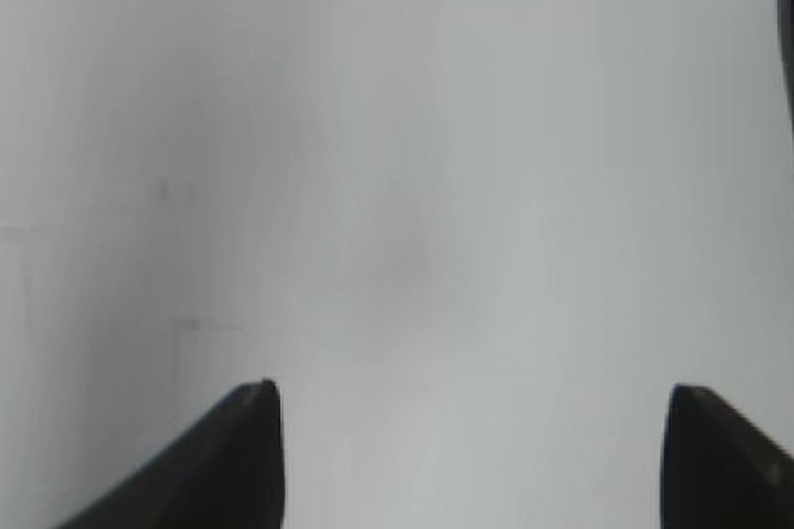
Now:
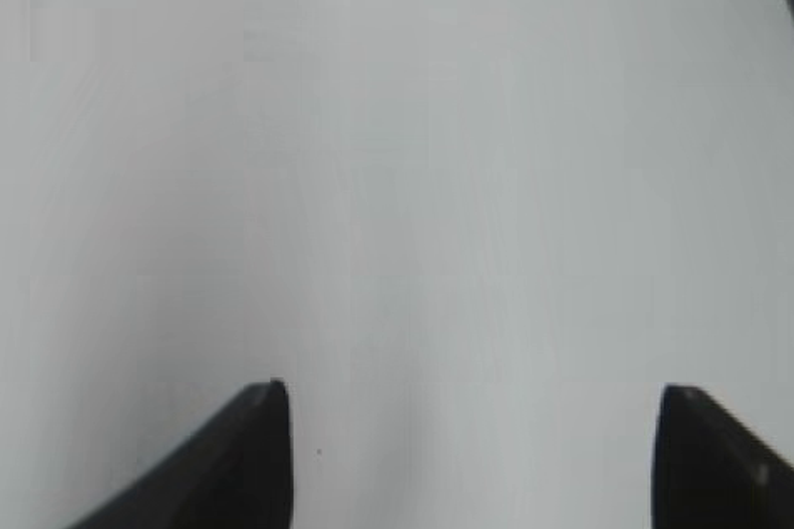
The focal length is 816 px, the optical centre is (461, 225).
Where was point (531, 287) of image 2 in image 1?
out of view
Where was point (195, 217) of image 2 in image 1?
hidden
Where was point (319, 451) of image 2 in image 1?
out of view
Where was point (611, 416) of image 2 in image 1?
out of view
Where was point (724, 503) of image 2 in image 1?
on the gripper
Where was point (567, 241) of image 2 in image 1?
out of view
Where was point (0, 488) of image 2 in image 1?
out of view
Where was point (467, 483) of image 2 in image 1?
out of view
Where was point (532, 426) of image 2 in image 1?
out of view
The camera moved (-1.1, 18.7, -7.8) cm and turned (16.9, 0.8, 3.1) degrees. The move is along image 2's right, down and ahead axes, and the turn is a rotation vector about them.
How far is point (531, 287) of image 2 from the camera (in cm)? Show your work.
In image 1: out of view, so can't triangulate
Estimated depth ~ 33.0 cm
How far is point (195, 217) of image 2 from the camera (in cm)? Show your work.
In image 1: hidden, so can't triangulate
Estimated depth ~ 32.9 cm
